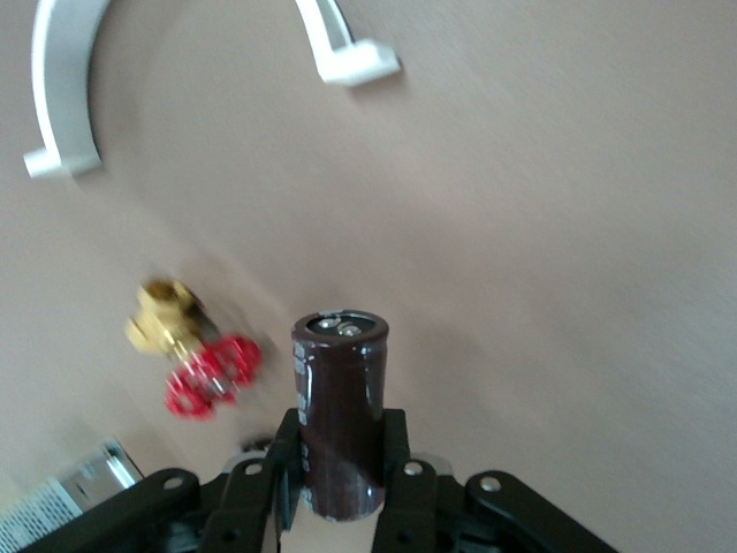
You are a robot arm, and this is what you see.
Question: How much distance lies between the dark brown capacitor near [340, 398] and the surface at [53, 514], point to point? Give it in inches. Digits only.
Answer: 10.7

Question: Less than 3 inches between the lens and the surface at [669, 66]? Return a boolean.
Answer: False

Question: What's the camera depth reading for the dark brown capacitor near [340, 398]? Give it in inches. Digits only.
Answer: 5.1

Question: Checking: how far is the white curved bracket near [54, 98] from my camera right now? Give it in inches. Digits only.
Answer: 8.7

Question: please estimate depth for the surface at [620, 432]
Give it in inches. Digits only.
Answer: 8.0

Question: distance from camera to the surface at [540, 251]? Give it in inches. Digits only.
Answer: 7.6

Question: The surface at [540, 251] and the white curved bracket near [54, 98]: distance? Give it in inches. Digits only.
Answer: 9.7

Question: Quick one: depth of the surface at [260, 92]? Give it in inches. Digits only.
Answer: 8.3

